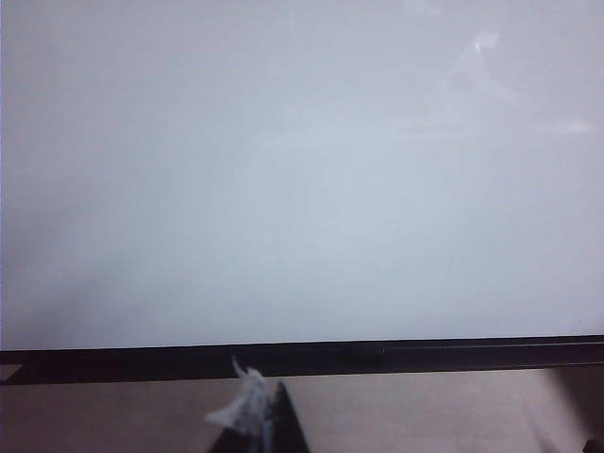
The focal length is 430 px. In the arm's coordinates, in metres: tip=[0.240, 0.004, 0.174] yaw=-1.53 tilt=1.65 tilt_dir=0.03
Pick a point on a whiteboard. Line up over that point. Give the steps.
Whiteboard: at (233, 172)
Spot straight below the gripper: below the picture
Error right in the picture ~ -0.052 m
Error up in the picture ~ 0.250 m
Picture right, in the arm's axes = (cos(yaw), sin(yaw)) = (cos(-1.53), sin(-1.53)) = (0.041, -0.999)
Picture up, in the arm's axes = (-sin(yaw), cos(yaw)) = (0.999, 0.041)
Move = error right * picture right + error up * picture up = -0.052 * (0.041, -0.999) + 0.250 * (0.999, 0.041) = (0.248, 0.062) m
Target = tip + move = (0.240, 0.004) + (0.248, 0.062) = (0.488, 0.066) m
Length of the move = sqrt(0.248**2 + 0.062**2) = 0.256 m
Lined up to begin with (within 0.02 m)? 0.256 >= 0.02, so no
